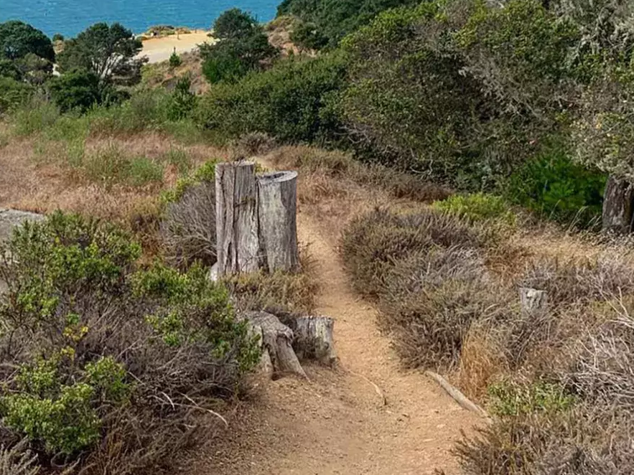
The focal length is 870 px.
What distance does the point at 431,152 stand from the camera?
12.6m

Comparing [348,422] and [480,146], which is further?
[480,146]

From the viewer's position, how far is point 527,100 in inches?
473

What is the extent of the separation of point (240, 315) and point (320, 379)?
29.9 inches

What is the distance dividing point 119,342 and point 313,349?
2044 mm

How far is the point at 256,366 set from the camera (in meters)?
5.40

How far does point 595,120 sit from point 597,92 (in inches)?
33.7

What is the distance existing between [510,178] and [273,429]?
786 cm

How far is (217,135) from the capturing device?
47.2ft

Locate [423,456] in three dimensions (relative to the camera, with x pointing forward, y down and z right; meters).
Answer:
(4.98, 1.20, 0.57)

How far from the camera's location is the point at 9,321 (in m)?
4.46

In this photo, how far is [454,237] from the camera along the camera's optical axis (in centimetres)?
842

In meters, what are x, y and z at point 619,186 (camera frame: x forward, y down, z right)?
(11.06, -0.62, 3.53)

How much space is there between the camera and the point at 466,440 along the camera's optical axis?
15.1ft

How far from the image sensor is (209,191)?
8.62 metres

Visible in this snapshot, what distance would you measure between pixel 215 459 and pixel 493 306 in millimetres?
2704

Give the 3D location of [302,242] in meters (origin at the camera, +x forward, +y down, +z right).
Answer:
(9.03, 0.05, -0.16)

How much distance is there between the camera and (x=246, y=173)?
765 cm

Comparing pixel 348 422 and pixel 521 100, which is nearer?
pixel 348 422

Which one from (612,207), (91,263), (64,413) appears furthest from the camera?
(612,207)

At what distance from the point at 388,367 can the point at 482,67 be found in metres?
6.60

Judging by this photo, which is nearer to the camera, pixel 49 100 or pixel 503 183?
pixel 503 183

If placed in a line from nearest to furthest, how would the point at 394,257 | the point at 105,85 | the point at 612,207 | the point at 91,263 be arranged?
the point at 91,263
the point at 394,257
the point at 612,207
the point at 105,85
